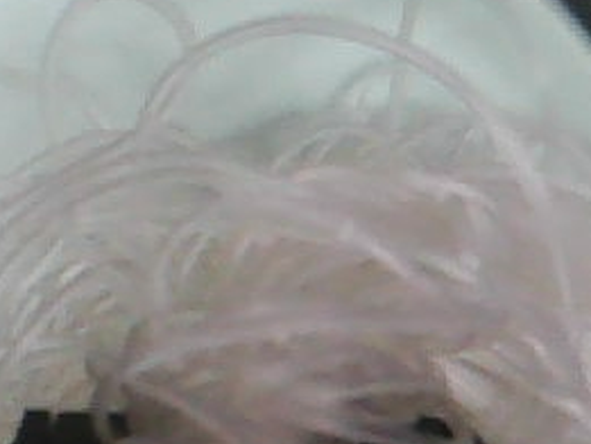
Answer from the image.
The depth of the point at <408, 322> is 13.2cm.
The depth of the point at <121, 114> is 21.1cm.
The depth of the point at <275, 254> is 14.6cm.
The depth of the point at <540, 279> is 17.4cm.
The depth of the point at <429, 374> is 12.4cm.
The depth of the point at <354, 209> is 15.6cm.
